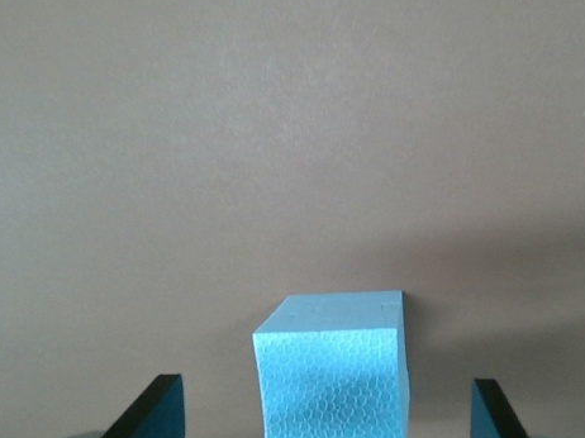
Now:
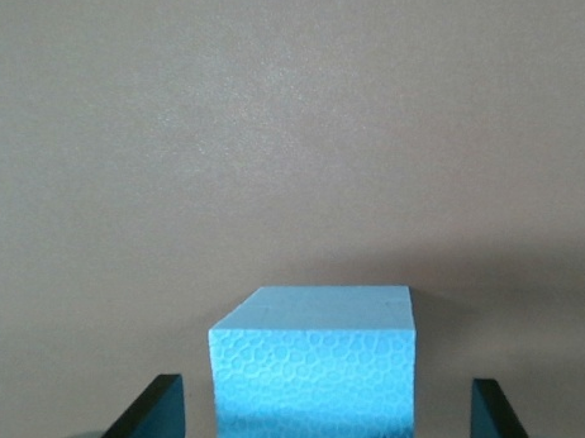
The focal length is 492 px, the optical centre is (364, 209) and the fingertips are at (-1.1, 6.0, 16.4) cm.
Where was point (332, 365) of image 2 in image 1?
[340, 355]
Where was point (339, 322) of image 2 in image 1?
[344, 323]
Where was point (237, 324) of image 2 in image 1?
[272, 329]
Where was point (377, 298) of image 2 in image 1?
[376, 302]
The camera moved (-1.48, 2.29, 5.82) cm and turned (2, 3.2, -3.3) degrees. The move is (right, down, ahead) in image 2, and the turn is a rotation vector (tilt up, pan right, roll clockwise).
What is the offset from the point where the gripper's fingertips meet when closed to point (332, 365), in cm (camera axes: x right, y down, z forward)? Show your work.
Match in image 1: (340, 355)
Lens distortion: small
Without the rotation = (340, 355) rotated by (-2, -3.2, 3.3) degrees = (303, 372)
Shift in x = 303 - 332 = -29 px
Pixels from centre = 303 - 364 = -61 px
Depth = (focal length × move right - pixels from centre × move ahead) / shift = (492 × (-1.48) - (-61) × 5.82) / (-29) = (-728.16 - (-355.02)) / (-29) = -373.14 / (-29) = 12.9 cm
Right of the camera = (x - centre x) × depth / focal length = (332 - 364) × 12.9 / 492 = -0.8 cm
Down from the camera = (y - centre y) × depth / focal length = (365 - 209) × 12.9 / 492 = 4.1 cm
From the fingertips = (right, down, depth) - fingertips = (-0.8, 4.1, 12.9) - (-1.1, 6.0, 16.4) = (0.3, -1.9, -3.5) cm
Would closing now pinch that exact spot? no
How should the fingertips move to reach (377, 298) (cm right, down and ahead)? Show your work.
Match in image 1: (376, 302)
Lens distortion: small
Without the rotation = (376, 302) rotated by (-2, -3.2, 3.3) degrees = (343, 320)
Shift in x = 343 - 377 = -34 px
Pixels from centre = 343 - 364 = -21 px
Depth = (focal length × move right - pixels from centre × move ahead) / shift = (492 × (-1.48) - (-21) × 5.82) / (-34) = (-728.16 - (-122.22)) / (-34) = -605.94 / (-34) = 17.8 cm
Right of the camera = (x - centre x) × depth / focal length = (377 - 364) × 17.8 / 492 = 0.5 cm
Down from the camera = (y - centre y) × depth / focal length = (298 - 209) × 17.8 / 492 = 3.2 cm
From the fingertips = (right, down, depth) - fingertips = (0.5, 3.2, 17.8) - (-1.1, 6.0, 16.4) = (1.6, -2.8, 1.4) cm
Would closing now pinch that exact spot? no
